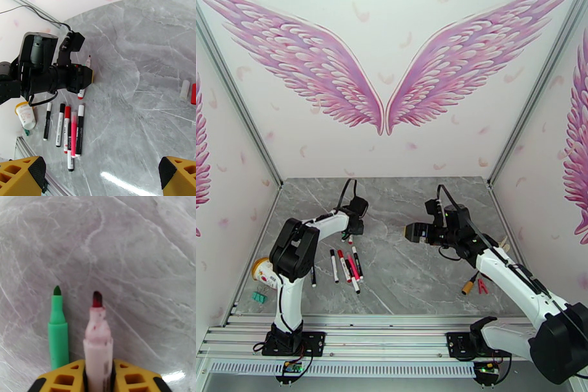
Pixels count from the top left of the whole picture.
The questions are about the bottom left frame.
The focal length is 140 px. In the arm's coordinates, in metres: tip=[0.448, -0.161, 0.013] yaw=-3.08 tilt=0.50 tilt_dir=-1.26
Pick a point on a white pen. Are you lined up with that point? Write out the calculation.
White pen: at (98, 347)
Spot straight below the gripper: (103, 364)
Error right in the image ≈ -0.001 m
Error up in the image ≈ 0.024 m
Image right, in the arm's axes = (cos(yaw), sin(yaw)) = (cos(-3.08), sin(-3.08)) = (-0.998, -0.062)
Image up, in the arm's axes = (-sin(yaw), cos(yaw)) = (0.062, -0.998)
Move = error right * image right + error up * image up = -0.001 * (-0.998, -0.062) + 0.024 * (0.062, -0.998) = (0.002, -0.024) m
Target = tip + move = (0.448, -0.161) + (0.002, -0.024) = (0.450, -0.185) m
Length of the move = sqrt(0.002^2 + (-0.024)^2) = 0.024 m
Lined up (within 0.02 m)? 0.024 >= 0.02, so no
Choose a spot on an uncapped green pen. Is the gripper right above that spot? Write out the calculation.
Uncapped green pen: at (58, 337)
Spot straight below the gripper: (103, 364)
Error right in the image ≈ -0.031 m
Error up in the image ≈ 0.020 m
Image right, in the arm's axes = (cos(yaw), sin(yaw)) = (cos(-3.08), sin(-3.08)) = (-0.998, -0.062)
Image up, in the arm's axes = (-sin(yaw), cos(yaw)) = (0.062, -0.998)
Move = error right * image right + error up * image up = -0.031 * (-0.998, -0.062) + 0.020 * (0.062, -0.998) = (0.032, -0.018) m
Target = tip + move = (0.448, -0.161) + (0.032, -0.018) = (0.480, -0.179) m
Length of the move = sqrt(0.032^2 + (-0.018)^2) = 0.037 m
Lined up (within 0.02 m)? 0.037 >= 0.02, so no
